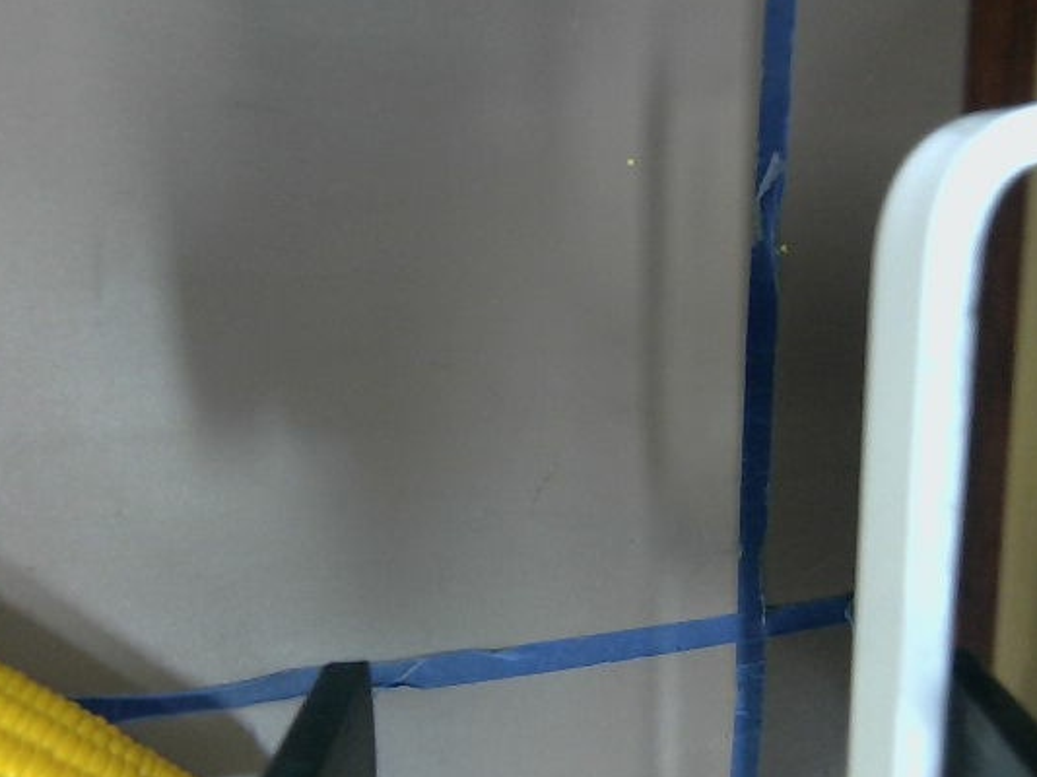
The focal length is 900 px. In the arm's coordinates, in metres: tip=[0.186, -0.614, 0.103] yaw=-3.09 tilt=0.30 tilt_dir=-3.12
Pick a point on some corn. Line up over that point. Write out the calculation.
Corn: at (28, 752)
Spot straight below the gripper: (506, 510)
Offset right in the picture ≈ -0.118 m
Offset up in the picture ≈ -0.033 m
Picture right, in the arm's axes = (cos(yaw), sin(yaw)) = (cos(-3.09), sin(-3.09)) = (-0.999, -0.052)
Picture up, in the arm's axes = (-sin(yaw), cos(yaw)) = (0.052, -0.999)
Move = offset right * picture right + offset up * picture up = -0.118 * (-0.999, -0.052) + (-0.033) * (0.052, -0.999) = (0.116, 0.039) m
Goal = tip + move = (0.186, -0.614) + (0.116, 0.039) = (0.302, -0.575) m
Length of the move = sqrt(0.116^2 + 0.039^2) = 0.122 m
Already lined up (within 0.02 m)? 0.122 >= 0.02, so no
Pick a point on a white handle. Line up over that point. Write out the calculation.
White handle: at (946, 189)
Spot straight below the gripper: (506, 510)
Offset right in the picture ≈ 0.025 m
Offset up in the picture ≈ 0.082 m
Picture right, in the arm's axes = (cos(yaw), sin(yaw)) = (cos(-3.09), sin(-3.09)) = (-0.999, -0.052)
Picture up, in the arm's axes = (-sin(yaw), cos(yaw)) = (0.052, -0.999)
Move = offset right * picture right + offset up * picture up = 0.025 * (-0.999, -0.052) + 0.082 * (0.052, -0.999) = (-0.021, -0.083) m
Goal = tip + move = (0.186, -0.614) + (-0.021, -0.083) = (0.165, -0.697) m
Length of the move = sqrt((-0.021)^2 + (-0.083)^2) = 0.086 m
Already lined up (within 0.02 m)? 0.086 >= 0.02, so no
